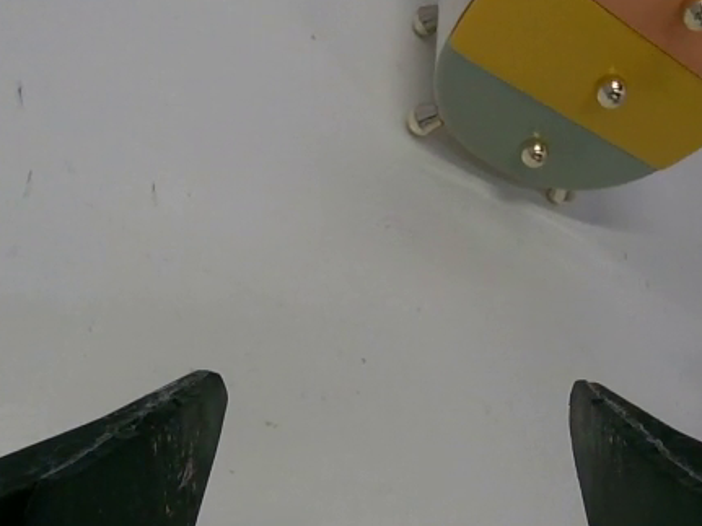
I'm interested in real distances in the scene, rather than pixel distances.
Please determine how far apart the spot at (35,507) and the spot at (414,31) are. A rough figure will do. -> 57 cm
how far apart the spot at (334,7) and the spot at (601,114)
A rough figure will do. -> 24 cm
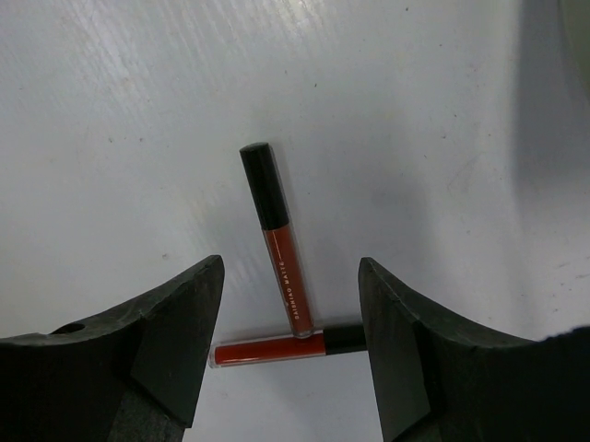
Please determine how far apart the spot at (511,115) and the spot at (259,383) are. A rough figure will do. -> 20 cm
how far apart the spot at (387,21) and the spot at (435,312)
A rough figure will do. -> 12 cm
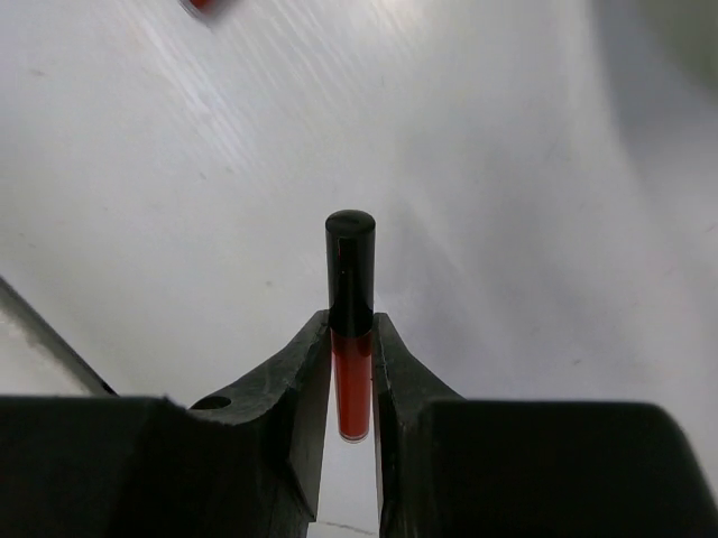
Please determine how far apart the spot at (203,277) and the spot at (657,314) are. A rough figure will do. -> 23 cm
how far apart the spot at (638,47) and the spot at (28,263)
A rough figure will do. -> 32 cm
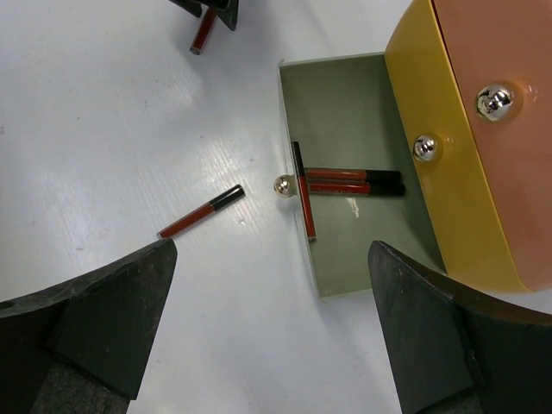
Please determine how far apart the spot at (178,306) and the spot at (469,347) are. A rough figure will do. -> 33 cm
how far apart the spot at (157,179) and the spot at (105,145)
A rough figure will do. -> 7 cm
